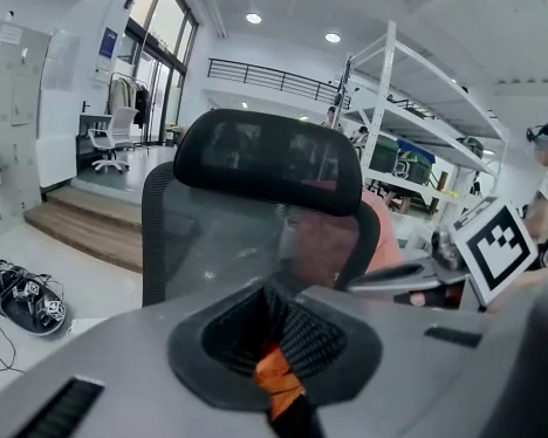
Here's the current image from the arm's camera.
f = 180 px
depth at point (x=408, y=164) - 1.18 metres.
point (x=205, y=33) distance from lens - 3.90 metres.
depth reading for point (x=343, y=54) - 4.58 metres.
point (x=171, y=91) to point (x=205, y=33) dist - 2.76 metres.
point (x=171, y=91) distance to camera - 4.04 metres.
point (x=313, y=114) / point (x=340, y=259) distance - 6.97 metres.
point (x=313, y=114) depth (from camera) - 5.92 metres.
